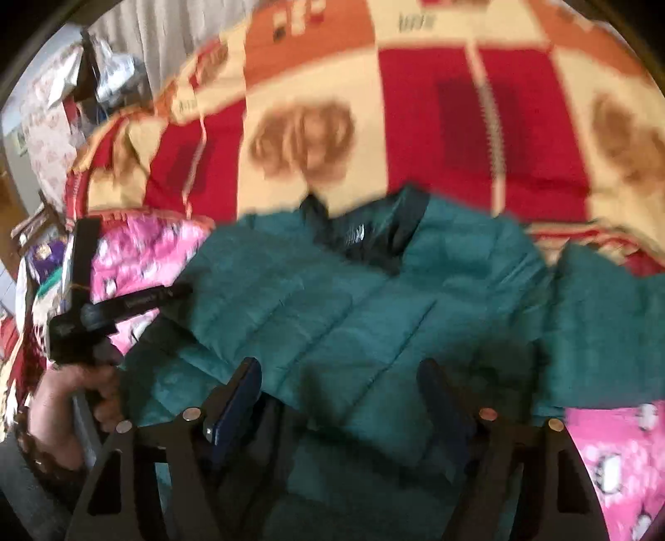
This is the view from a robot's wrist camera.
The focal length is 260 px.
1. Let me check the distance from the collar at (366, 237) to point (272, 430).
23.7 centimetres.
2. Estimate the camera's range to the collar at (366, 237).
30.8 centimetres.
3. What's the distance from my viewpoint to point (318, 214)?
34.1 centimetres.
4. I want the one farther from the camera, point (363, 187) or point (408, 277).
Point (363, 187).
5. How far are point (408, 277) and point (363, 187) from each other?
13.7 centimetres.
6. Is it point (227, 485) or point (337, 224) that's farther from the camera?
Point (337, 224).
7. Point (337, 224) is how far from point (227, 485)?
31.1 centimetres.
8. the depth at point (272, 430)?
15.5 centimetres.
